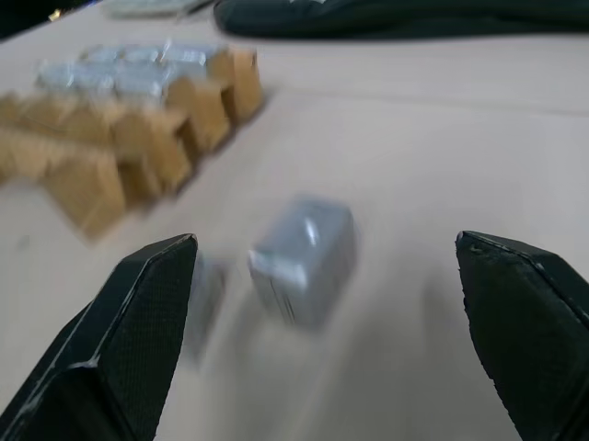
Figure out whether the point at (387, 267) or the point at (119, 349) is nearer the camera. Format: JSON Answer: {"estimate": "point at (119, 349)"}
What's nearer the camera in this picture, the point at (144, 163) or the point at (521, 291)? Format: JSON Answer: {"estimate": "point at (521, 291)"}
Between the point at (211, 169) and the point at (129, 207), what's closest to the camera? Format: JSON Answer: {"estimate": "point at (129, 207)"}
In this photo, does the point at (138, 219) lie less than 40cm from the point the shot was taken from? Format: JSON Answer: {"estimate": true}
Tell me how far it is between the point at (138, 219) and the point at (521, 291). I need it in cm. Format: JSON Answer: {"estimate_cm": 20.0}
